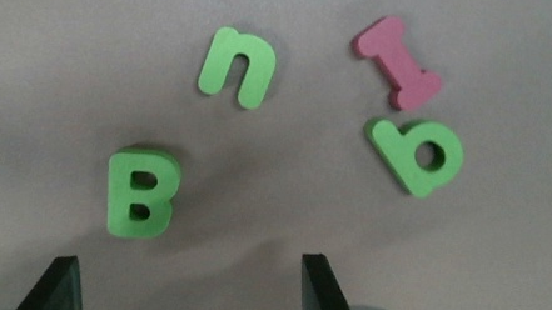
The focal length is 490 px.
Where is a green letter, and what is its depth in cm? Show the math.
Pixel: (143, 175)
Edges: (140, 238), (146, 150)
Span in the image = √((146 - 140)² + (238 - 150)²) = 88 px
True span ≈ 3.2 cm
Depth = focal length × true span / span in the image = 490 × 3.2 / 88 = 17.8 cm
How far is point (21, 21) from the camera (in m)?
0.167
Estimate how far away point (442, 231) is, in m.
0.180
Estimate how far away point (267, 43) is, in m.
0.169
